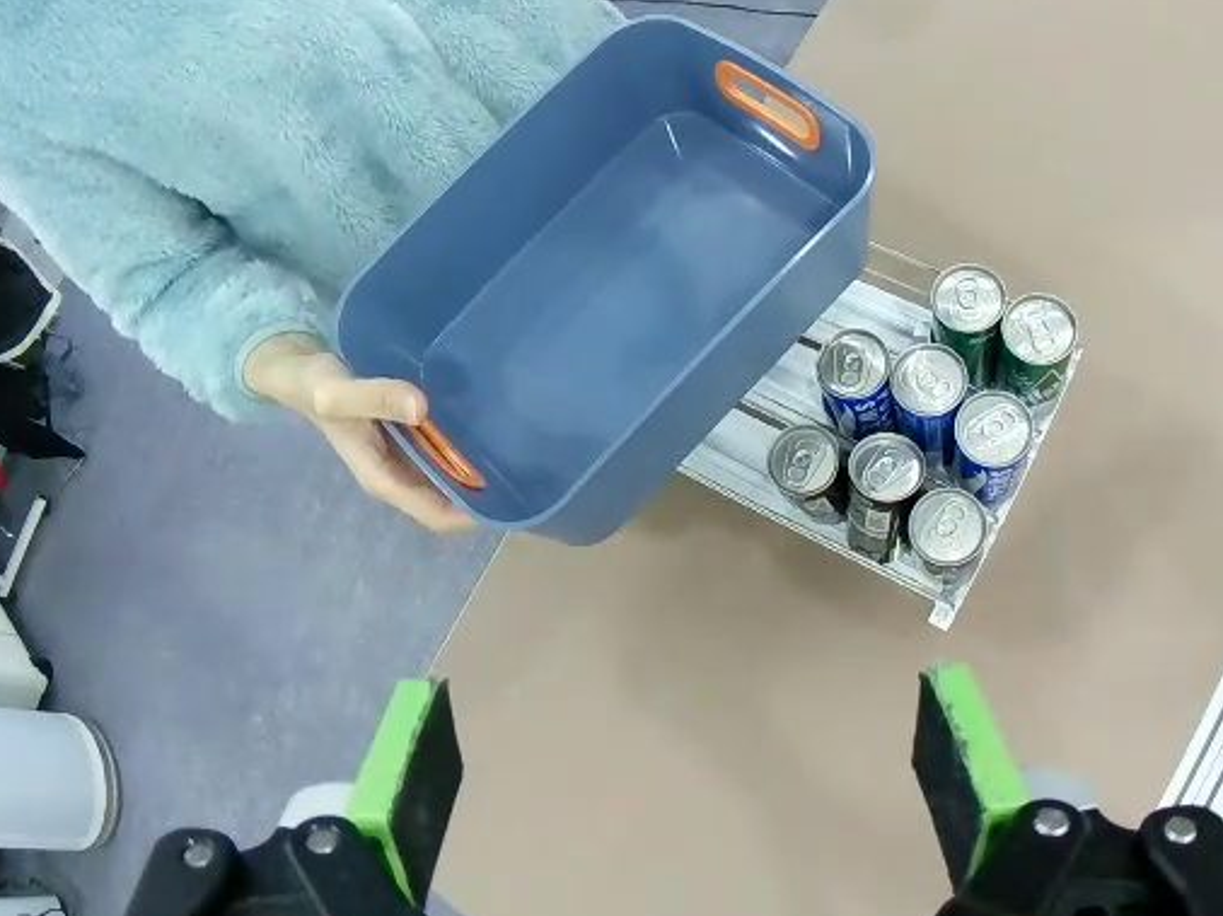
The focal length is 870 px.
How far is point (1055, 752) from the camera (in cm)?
59.0
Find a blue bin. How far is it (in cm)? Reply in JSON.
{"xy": [612, 276], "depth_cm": 59.0}
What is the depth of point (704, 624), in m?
0.699
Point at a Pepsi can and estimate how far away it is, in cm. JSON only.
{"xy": [854, 361], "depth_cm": 58.3}
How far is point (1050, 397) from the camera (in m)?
0.621
